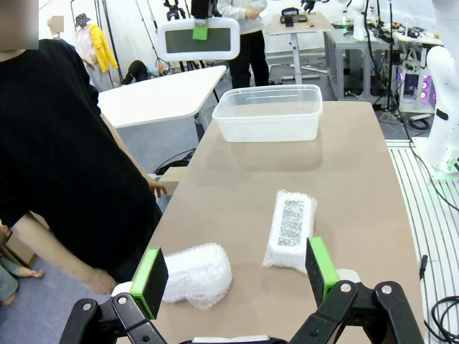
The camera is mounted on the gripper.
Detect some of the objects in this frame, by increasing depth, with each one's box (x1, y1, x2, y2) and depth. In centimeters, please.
bubble wrapped package: [163, 244, 232, 309], 41.6 cm
bubble wrapped package: [263, 190, 317, 273], 50.4 cm
white table: [387, 140, 459, 333], 57.2 cm
clear plastic bin: [212, 85, 323, 142], 89.3 cm
white table: [98, 66, 226, 128], 122.3 cm
cardboard box: [4, 234, 35, 267], 164.5 cm
cardboard box: [159, 166, 187, 196], 186.5 cm
white table: [267, 12, 333, 85], 203.0 cm
yellow jacket: [90, 24, 118, 72], 330.8 cm

